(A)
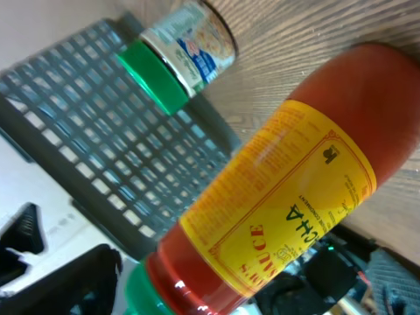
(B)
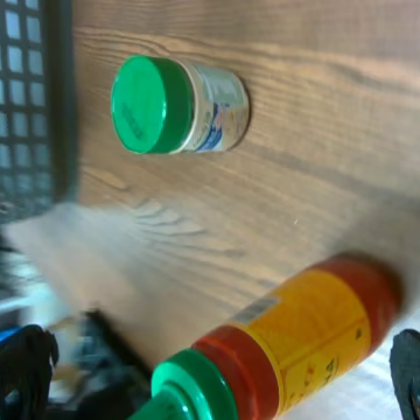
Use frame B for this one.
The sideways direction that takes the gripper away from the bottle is left.
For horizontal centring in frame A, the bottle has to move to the left.
